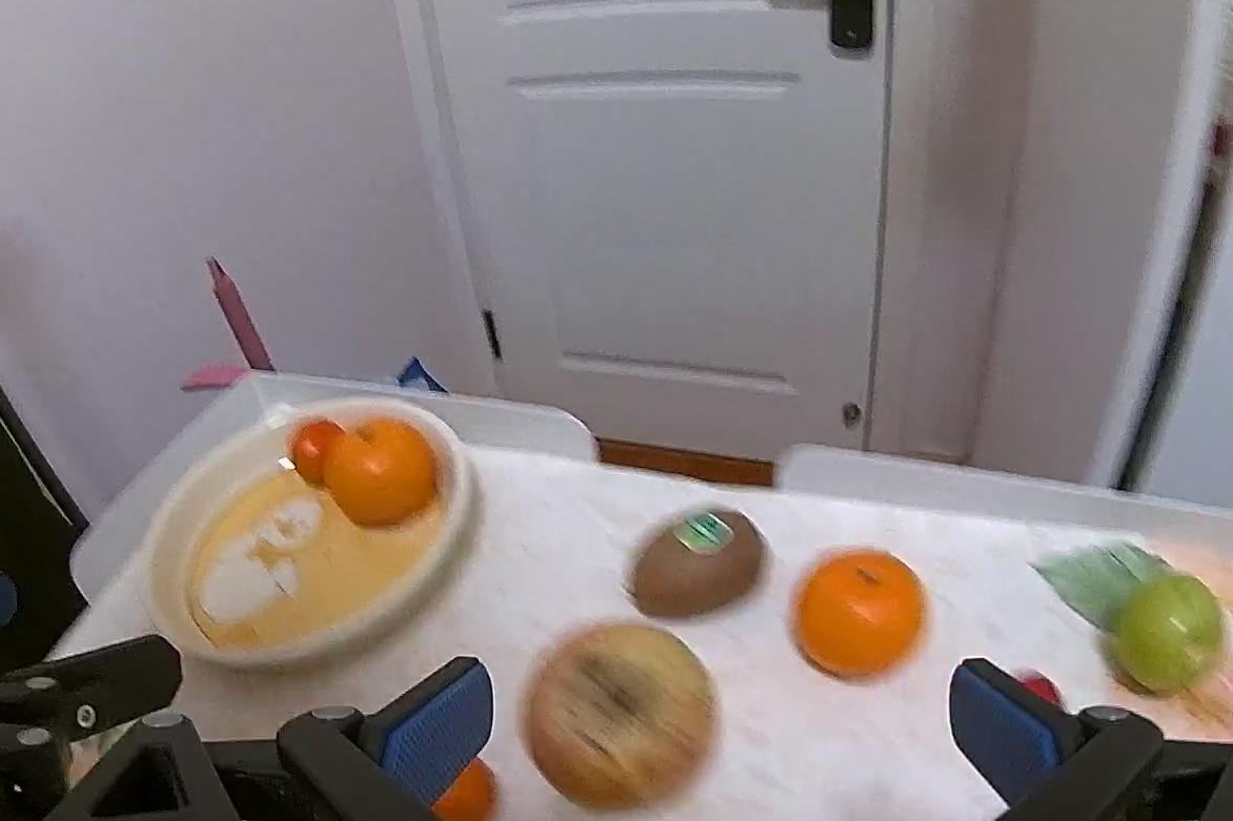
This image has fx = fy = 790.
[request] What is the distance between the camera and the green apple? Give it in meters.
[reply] 0.288 m
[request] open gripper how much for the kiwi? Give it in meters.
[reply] 0.046 m
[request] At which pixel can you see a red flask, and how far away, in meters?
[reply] Not in the image
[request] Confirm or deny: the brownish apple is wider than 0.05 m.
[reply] Yes
